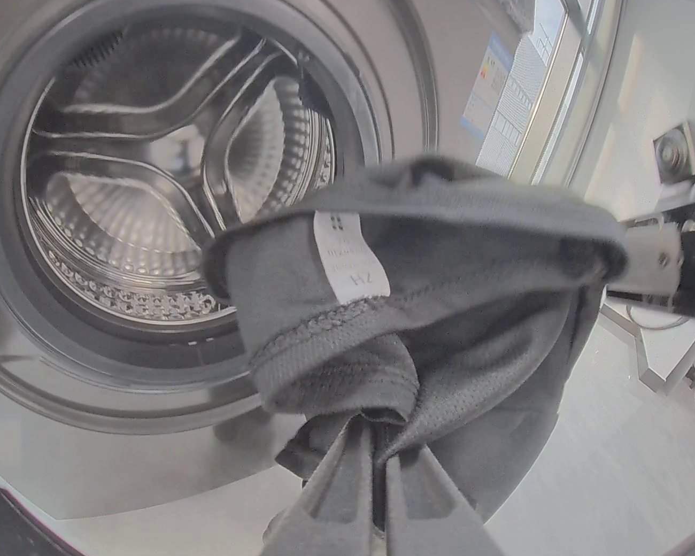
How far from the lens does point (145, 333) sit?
0.850 feet

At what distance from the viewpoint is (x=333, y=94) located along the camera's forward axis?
0.192 m

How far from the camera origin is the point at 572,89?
1.306m

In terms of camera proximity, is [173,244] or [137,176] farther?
[173,244]

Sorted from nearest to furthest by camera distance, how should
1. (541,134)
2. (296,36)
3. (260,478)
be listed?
(296,36)
(260,478)
(541,134)

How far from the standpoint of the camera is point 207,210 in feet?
1.480

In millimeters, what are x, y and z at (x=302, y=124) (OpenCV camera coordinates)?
(-89, -287, 477)

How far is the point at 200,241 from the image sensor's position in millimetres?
482

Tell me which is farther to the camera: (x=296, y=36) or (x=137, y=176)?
(x=137, y=176)

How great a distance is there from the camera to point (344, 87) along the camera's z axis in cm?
17.9

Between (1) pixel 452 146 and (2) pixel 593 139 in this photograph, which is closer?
(1) pixel 452 146

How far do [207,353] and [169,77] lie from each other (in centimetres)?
38.8

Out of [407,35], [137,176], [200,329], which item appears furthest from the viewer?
[137,176]

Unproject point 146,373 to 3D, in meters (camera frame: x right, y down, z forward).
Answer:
(-0.186, 0.088, 0.218)

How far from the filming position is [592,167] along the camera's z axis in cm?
156.4

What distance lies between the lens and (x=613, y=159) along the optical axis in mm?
1435

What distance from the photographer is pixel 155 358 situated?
239 mm

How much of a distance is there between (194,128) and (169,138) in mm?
41

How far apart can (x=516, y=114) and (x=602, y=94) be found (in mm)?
1023

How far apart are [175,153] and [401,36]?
0.362 metres

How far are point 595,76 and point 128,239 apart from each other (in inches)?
105.98

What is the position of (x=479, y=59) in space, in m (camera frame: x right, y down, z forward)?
(0.133, -0.228, 0.219)

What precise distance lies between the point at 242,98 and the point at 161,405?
0.440 m
